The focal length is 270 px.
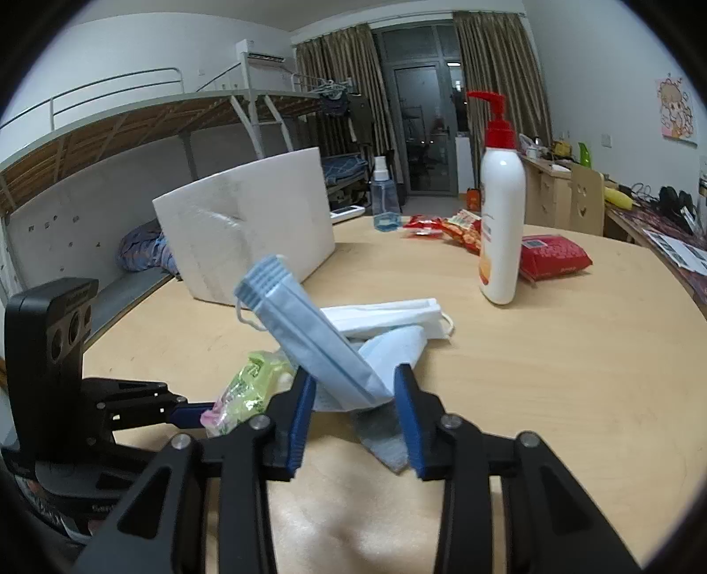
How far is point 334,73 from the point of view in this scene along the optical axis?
108.80 inches

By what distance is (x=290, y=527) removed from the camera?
107 mm

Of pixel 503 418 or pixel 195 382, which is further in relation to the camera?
pixel 195 382

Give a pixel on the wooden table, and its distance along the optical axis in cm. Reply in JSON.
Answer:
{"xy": [553, 375], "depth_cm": 15.9}

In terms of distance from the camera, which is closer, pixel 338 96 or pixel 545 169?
pixel 545 169

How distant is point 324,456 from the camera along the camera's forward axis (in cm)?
14.6

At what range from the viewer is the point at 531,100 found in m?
2.013

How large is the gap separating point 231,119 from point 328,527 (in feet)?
10.086

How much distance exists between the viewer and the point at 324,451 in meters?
0.150

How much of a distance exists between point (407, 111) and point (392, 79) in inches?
20.50

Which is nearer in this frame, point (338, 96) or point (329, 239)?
point (329, 239)

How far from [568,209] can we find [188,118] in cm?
271.2

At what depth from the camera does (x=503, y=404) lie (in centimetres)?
15.4

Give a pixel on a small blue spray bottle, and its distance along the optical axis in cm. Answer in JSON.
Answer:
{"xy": [385, 203], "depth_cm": 42.8}

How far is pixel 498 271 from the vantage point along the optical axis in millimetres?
220

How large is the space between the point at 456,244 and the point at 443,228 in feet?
0.106

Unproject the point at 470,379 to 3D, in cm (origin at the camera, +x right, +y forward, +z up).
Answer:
(8.5, 17.8, -5.7)

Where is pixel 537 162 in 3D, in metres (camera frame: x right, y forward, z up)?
(1.374, 1.481, 1.036)

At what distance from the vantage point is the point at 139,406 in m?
0.127
